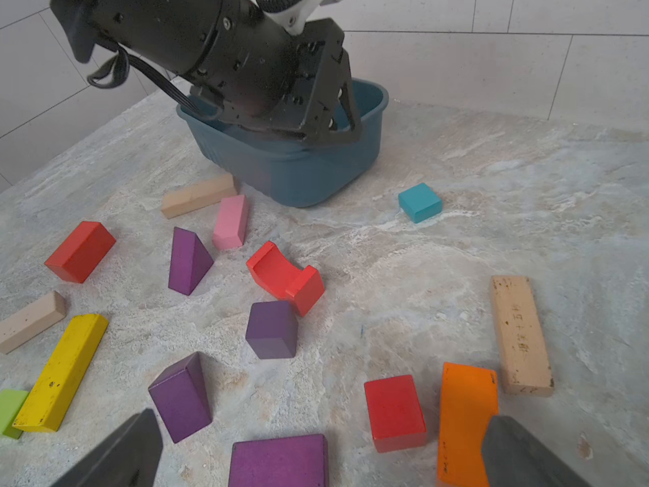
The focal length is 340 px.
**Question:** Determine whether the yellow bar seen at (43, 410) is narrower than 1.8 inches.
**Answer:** yes

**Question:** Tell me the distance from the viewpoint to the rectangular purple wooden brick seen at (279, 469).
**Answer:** 7.9 inches or so.

